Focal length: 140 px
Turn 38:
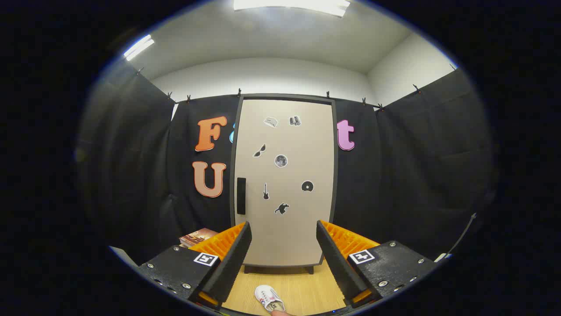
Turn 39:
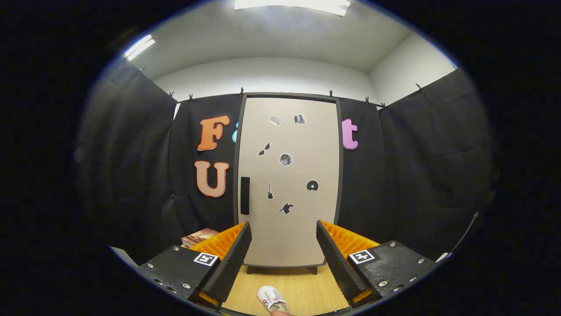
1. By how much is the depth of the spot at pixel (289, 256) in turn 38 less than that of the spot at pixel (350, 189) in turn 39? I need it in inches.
23.9 inches.
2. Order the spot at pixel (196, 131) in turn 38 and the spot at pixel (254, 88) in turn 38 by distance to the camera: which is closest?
The spot at pixel (196, 131) in turn 38.
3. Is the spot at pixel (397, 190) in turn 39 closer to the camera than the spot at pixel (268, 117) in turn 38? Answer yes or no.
No.
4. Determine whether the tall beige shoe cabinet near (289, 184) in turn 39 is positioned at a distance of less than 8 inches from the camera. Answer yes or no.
No.
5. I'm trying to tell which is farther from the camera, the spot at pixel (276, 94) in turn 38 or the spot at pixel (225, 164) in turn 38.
The spot at pixel (225, 164) in turn 38.
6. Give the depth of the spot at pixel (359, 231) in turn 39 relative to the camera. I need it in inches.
40.0 inches.
